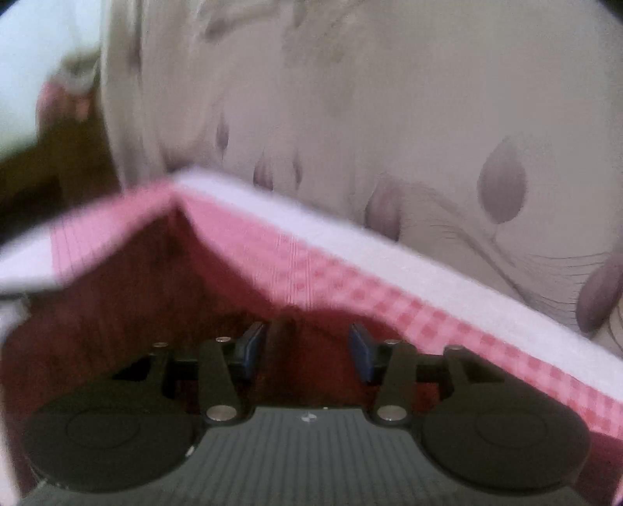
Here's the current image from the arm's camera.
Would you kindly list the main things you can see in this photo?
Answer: A dark red cloth, a pink and white checked cloth on a white surface, a pale leaf-patterned fabric behind, and a black and grey gripper.
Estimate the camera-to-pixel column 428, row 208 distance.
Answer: 313 mm
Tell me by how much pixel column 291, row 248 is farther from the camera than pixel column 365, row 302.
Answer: 82 mm
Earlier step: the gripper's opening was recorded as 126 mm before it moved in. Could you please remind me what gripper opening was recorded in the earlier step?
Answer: 126 mm
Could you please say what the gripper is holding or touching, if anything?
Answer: It appears to be touching or gripping a dark red cloth between its fingers.
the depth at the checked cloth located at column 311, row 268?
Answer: 323 mm
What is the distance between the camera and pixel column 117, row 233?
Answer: 410 mm
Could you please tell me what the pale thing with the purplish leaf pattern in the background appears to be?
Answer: A curtain or hanging fabric
